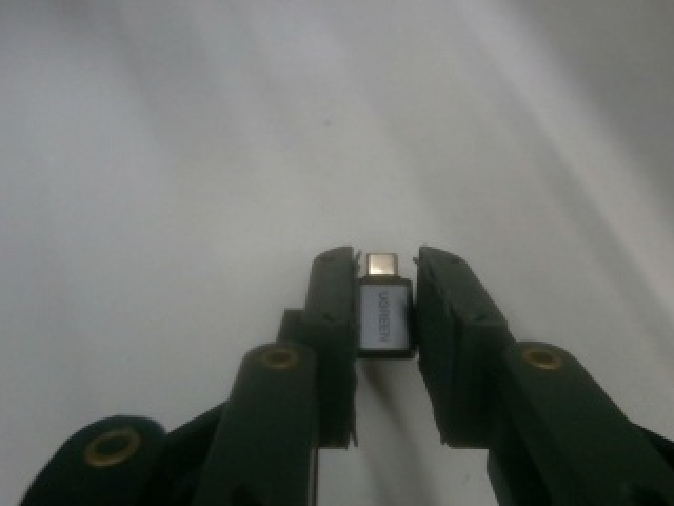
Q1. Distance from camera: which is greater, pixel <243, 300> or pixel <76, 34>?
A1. pixel <76, 34>

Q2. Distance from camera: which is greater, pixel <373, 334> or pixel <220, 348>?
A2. pixel <220, 348>

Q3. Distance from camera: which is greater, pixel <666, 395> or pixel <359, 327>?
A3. pixel <666, 395>

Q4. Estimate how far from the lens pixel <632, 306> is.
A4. approximately 0.127 meters

